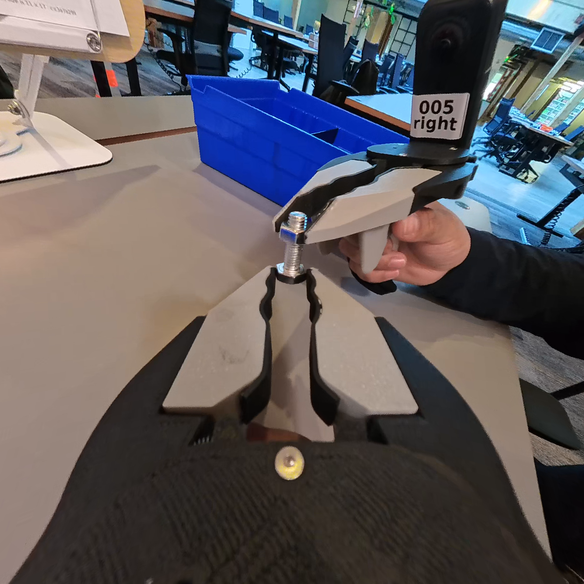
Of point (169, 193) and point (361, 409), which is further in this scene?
point (169, 193)

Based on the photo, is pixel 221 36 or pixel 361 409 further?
pixel 221 36

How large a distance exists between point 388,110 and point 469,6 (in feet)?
5.666

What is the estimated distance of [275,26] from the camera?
292.3 cm

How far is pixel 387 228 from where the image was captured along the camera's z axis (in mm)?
162

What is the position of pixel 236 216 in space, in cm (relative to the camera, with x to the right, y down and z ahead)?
(-7.0, -9.6, 31.2)

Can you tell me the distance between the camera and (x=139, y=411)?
63 mm

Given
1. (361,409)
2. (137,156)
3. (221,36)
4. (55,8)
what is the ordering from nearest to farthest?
(361,409) → (55,8) → (137,156) → (221,36)

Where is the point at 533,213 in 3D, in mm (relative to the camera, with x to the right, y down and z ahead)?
(3451, -1117, 3495)

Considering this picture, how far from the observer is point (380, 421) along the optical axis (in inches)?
2.41

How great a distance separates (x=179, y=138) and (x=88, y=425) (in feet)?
1.467

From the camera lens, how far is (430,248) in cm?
21.0

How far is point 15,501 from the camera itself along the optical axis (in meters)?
0.114

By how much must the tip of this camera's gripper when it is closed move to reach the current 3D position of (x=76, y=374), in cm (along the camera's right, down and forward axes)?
(-13.5, 6.6, 0.1)

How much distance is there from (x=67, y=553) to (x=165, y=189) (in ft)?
1.127

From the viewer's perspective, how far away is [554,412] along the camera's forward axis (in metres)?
0.432

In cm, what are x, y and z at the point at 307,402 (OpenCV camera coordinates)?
(1.1, 8.1, 17.8)

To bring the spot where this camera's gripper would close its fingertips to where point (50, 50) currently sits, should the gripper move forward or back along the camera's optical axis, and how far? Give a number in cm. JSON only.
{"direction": "forward", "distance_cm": 6.3}

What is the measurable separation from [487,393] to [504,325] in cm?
11.2

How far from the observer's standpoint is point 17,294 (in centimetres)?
17.7

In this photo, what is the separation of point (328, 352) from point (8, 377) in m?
0.193

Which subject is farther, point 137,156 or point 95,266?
point 137,156

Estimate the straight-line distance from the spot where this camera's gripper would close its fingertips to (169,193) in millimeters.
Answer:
244

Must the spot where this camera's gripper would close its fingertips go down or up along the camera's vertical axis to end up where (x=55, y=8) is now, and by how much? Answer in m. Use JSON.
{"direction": "up", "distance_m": 0.226}

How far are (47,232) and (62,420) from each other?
177 mm

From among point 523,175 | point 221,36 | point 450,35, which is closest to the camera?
point 450,35

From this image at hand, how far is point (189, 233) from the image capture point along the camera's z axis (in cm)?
26.8
